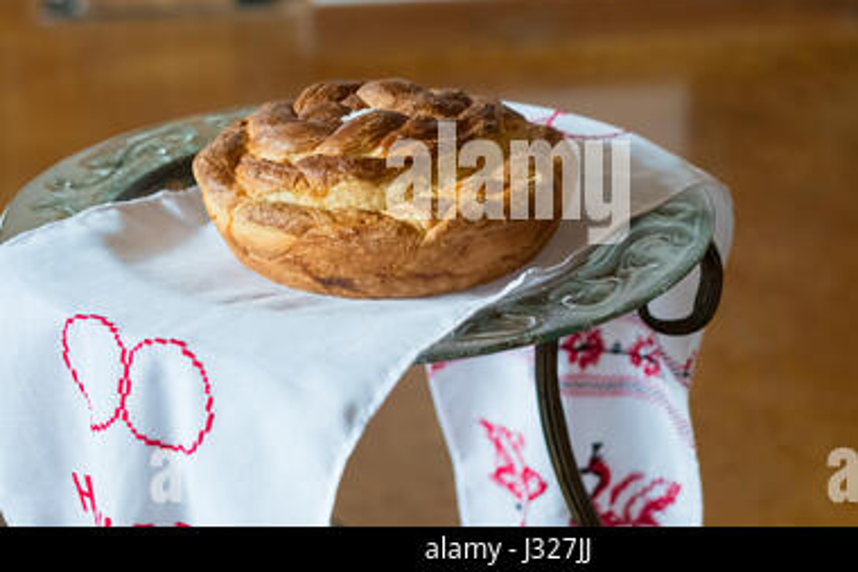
<question>What distance separates the baked bread located at (348, 193) from the surface at (129, 267)? Reply in plain English.</question>
<answer>15 cm or so.</answer>
<question>Find the real distance, not the image one, between the surface at (310, 141) and the surface at (655, 263). Reply in plain English.</question>
<answer>Around 24 cm.</answer>
<question>84 cm — is the baked bread closer than that to the camera? Return a boolean.</question>
<answer>False</answer>
<question>From the camera, how far is the surface at (655, 263)? Reply in plain English.</question>
<answer>Approximately 138 cm.</answer>
<question>What's the z-distance of the surface at (129, 267) from the camera? Reply in plain English.</question>
<answer>138 cm or so.</answer>
